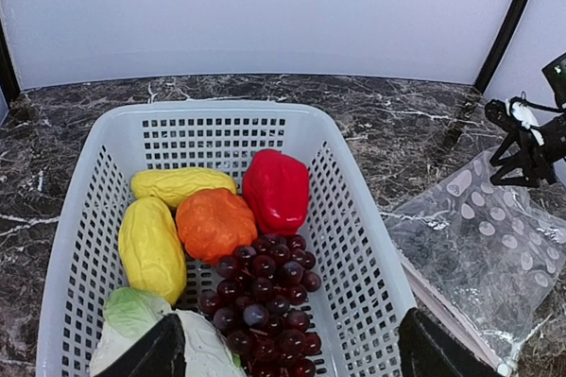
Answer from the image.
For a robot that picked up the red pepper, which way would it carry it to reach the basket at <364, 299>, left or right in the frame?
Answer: right
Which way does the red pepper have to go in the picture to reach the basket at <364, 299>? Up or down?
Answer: down
